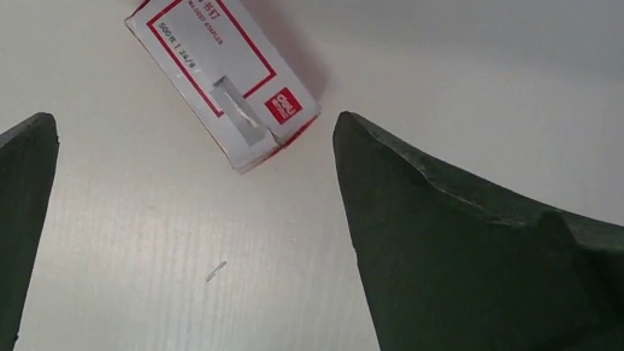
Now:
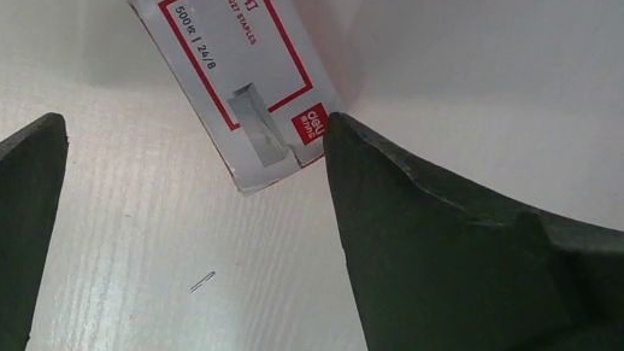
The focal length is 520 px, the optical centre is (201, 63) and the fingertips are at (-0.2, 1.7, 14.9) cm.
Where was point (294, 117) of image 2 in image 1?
[266, 101]
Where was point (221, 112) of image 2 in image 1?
[207, 103]
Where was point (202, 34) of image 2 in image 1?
[181, 41]
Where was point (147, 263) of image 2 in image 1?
[168, 253]
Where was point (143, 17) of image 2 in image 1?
[139, 36]
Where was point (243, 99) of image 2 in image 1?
[221, 89]
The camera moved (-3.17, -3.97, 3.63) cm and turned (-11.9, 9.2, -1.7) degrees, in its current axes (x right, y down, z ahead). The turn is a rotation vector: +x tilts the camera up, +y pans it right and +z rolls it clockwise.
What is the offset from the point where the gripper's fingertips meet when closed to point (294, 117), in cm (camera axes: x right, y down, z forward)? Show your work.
In image 1: (266, 101)
Lens distortion: small
Without the rotation = (266, 101) rotated by (11.9, -9.2, 1.7) degrees = (182, -7)
Shift in y = -7 − 117 = -124 px
Pixels from centre = -7 − 63 = -70 px
Depth = (focal length × move down − pixels from centre × move ahead) / shift = (520 × (-3.97) − (-70) × 3.63) / (-124) = (-2064.4 − (-254.1)) / (-124) = -1810.3 / (-124) = 14.6 cm
Right of the camera = (x − centre x) × depth / focal length = (294 − 201) × 14.6 / 520 = 2.6 cm
Down from the camera = (y − centre y) × depth / focal length = (117 − 63) × 14.6 / 520 = 1.5 cm
Offset = (right, down, depth) − fingertips = (2.6, 1.5, 14.6) − (-0.2, 1.7, 14.9) = (2.8, -0.2, -0.3) cm
Between the fingers? maybe
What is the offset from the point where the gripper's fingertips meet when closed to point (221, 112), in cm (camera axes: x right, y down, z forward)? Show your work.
In image 1: (207, 103)
Lens distortion: small
Without the rotation = (207, 103) rotated by (11.9, -9.2, 1.7) degrees = (123, -7)
Shift in y = -7 − 112 = -119 px
Pixels from centre = -7 − 63 = -70 px
Depth = (focal length × move down − pixels from centre × move ahead) / shift = (520 × (-3.97) − (-70) × 3.63) / (-119) = (-2064.4 − (-254.1)) / (-119) = -1810.3 / (-119) = 15.2 cm
Right of the camera = (x − centre x) × depth / focal length = (221 − 201) × 15.2 / 520 = 0.6 cm
Down from the camera = (y − centre y) × depth / focal length = (112 − 63) × 15.2 / 520 = 1.4 cm
Offset = (right, down, depth) − fingertips = (0.6, 1.4, 15.2) − (-0.2, 1.7, 14.9) = (0.8, -0.3, 0.3) cm
Between the fingers? yes
